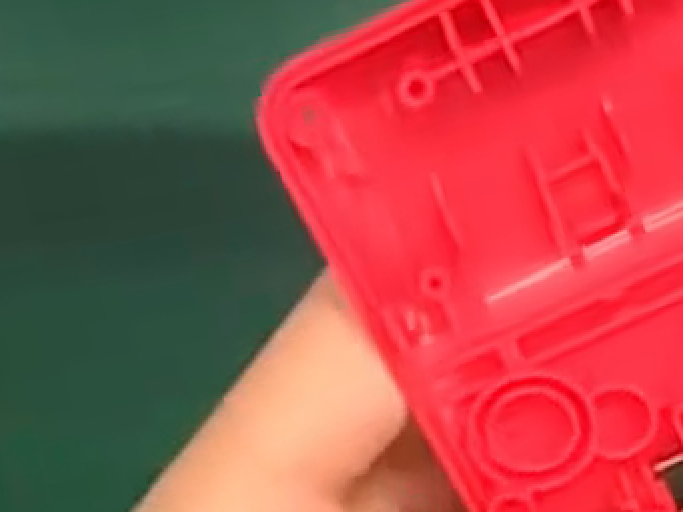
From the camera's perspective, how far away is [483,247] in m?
0.171

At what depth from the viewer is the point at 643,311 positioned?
0.561ft

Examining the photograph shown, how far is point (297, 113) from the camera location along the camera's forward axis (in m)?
0.163

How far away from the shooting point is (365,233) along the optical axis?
0.169 meters

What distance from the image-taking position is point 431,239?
0.171 meters

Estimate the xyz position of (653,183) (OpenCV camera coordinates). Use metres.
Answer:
(0.039, -0.009, 0.168)

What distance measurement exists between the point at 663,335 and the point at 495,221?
26mm

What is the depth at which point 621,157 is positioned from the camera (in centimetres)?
16.8

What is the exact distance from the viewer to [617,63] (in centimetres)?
16.7

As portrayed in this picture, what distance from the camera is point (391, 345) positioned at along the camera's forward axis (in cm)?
17.2

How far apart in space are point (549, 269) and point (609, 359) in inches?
0.55

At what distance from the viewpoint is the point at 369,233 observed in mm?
170

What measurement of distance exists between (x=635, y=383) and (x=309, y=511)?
4.4 centimetres

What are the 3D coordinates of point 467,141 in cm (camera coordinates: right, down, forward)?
(1.6, -1.4, 17.0)

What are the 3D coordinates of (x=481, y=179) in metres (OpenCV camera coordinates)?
(0.017, -0.009, 0.171)
